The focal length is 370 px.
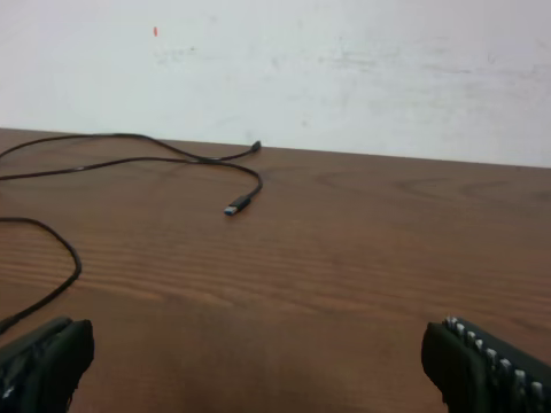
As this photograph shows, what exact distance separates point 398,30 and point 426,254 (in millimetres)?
320

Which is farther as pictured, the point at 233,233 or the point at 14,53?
the point at 14,53

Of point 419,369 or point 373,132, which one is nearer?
point 419,369

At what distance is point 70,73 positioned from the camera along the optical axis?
568 mm

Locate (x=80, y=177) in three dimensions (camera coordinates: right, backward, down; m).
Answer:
(-0.263, -0.491, -0.039)

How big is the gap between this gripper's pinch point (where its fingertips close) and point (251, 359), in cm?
20.0

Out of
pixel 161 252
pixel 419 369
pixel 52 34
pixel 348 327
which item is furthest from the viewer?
pixel 52 34

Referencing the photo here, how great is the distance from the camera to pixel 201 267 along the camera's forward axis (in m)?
0.358

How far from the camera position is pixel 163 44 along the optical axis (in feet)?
1.775

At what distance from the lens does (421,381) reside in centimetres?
27.3

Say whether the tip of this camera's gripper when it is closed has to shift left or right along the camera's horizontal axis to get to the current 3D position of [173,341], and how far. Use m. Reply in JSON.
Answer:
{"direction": "left", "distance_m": 0.074}

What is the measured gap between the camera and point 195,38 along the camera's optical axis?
53.6 centimetres

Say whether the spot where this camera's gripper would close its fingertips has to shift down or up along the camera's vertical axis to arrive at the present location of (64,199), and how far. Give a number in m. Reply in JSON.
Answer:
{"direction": "up", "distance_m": 0.043}

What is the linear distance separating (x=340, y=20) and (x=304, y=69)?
3.17 inches

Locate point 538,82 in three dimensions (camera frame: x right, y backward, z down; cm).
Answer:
(38.1, -55.0, -18.0)

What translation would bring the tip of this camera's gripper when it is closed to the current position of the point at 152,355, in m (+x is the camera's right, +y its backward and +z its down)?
(-0.087, -0.178, 0.077)

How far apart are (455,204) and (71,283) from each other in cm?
45.6

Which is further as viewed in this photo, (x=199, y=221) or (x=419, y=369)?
(x=199, y=221)

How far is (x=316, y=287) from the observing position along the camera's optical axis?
0.347 metres

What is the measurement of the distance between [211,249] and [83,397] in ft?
0.578

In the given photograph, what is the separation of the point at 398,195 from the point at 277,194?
0.164 meters

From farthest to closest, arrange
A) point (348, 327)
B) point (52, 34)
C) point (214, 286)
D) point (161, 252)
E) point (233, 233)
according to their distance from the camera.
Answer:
point (52, 34) → point (233, 233) → point (161, 252) → point (214, 286) → point (348, 327)

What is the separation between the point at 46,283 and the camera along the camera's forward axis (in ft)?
1.059

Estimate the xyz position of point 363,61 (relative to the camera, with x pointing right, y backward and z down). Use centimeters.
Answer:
(12.7, -54.5, -21.0)

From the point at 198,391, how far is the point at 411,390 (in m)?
0.150

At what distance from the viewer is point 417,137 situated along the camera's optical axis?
59.8cm

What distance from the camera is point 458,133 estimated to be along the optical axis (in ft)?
1.942
